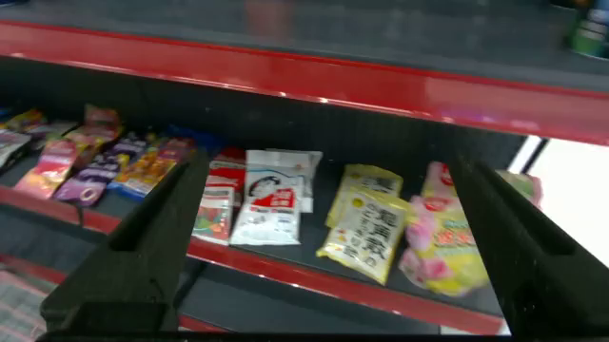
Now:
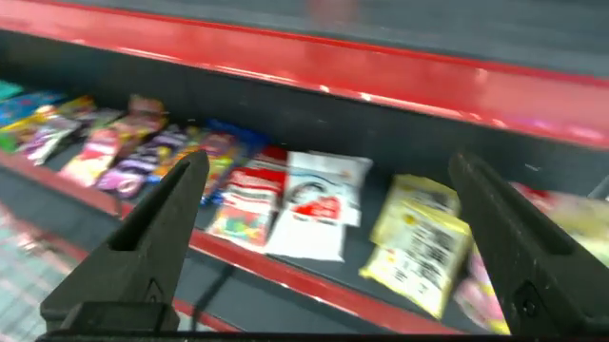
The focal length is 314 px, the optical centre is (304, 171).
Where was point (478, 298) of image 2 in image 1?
[415, 263]
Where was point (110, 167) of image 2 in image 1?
[69, 178]
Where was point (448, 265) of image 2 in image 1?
[391, 239]
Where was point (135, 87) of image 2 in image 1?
[88, 97]
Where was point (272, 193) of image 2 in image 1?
[232, 189]
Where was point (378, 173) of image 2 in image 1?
[326, 163]
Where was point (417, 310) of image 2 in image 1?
[366, 279]
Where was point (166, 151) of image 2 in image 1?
[125, 158]
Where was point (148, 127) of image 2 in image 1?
[105, 136]
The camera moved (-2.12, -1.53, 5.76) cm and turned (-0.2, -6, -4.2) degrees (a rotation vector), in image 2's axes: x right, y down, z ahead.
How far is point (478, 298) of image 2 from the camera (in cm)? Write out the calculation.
In image 1: (415, 263)
Lens distortion: small
With the camera's turn undone = (415, 263) rotated by (0.2, 6, 4.2) degrees = (446, 275)
Parallax in x = 446 - 478 = -32 px
Pixels from centre = 446 - 304 = 142 px
Depth = (focal length * move right - pixels from centre * move ahead) / parallax = (314 * (-2.12) - 142 * 5.76) / (-32) = (-665.68 - 817.92) / (-32) = -1483.6 / (-32) = 46.4 cm
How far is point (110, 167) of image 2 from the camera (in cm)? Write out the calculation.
In image 1: (69, 178)
Lens distortion: small
With the camera's turn undone = (69, 178) rotated by (0.2, 6, 4.2) degrees = (117, 162)
Parallax in x = 117 - 110 = 7 px, too small to triangulate
Estimated depth ≈ 74.0 cm
